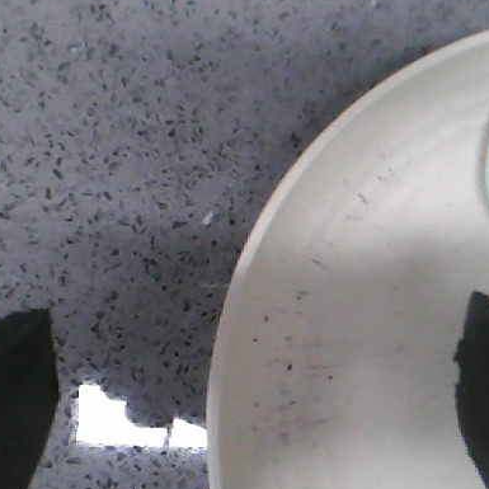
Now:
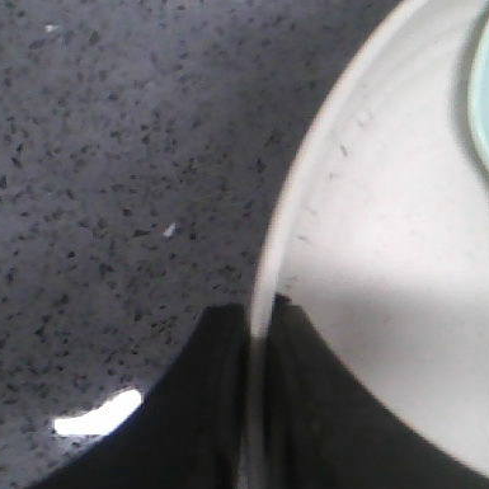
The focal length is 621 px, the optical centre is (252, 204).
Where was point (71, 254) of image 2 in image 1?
[115, 252]
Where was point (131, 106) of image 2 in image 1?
[155, 103]
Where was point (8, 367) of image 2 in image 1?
[71, 364]
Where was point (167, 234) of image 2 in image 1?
[205, 222]
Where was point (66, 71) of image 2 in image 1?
[92, 83]
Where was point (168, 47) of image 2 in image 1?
[184, 40]
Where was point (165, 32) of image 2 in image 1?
[179, 26]
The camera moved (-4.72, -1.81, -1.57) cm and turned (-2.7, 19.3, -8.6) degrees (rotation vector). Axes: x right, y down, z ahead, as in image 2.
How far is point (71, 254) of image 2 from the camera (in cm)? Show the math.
In image 1: (115, 252)
Lens distortion: small
Corrected for the turn = (115, 252) rotated by (2.7, -19.3, 8.6) degrees = (-135, 186)
Disparity in x = -135 − 71 = -206 px
Pixels from centre = -135 − 252 = -387 px
Depth = (focal length × move right − pixels from centre × move ahead) / disparity = (621 × (-4.72) − (-387) × (-1.57)) / (-206) = (-2931.12 − 607.59) / (-206) = -3538.71 / (-206) = 17.2 cm
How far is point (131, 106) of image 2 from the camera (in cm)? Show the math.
In image 1: (155, 103)
Lens distortion: small
Corrected for the turn = (155, 103) rotated by (2.7, -19.3, 8.6) degrees = (-60, 27)
Disparity in x = -60 − 131 = -191 px
Pixels from centre = -60 − 252 = -312 px
Depth = (focal length × move right − pixels from centre × move ahead) / disparity = (621 × (-4.72) − (-312) × (-1.57)) / (-191) = (-2931.12 − 489.84) / (-191) = -3420.96 / (-191) = 17.9 cm
